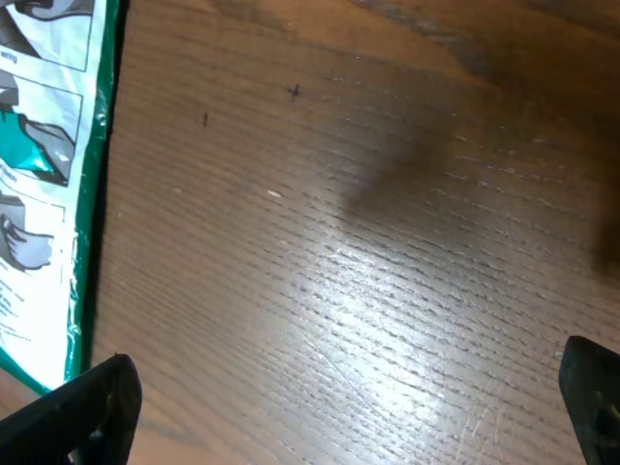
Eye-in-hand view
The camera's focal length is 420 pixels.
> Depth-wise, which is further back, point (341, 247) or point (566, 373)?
Point (341, 247).
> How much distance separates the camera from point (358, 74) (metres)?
Roughly 0.126 meters.
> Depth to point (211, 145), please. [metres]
Roughly 0.156 meters.
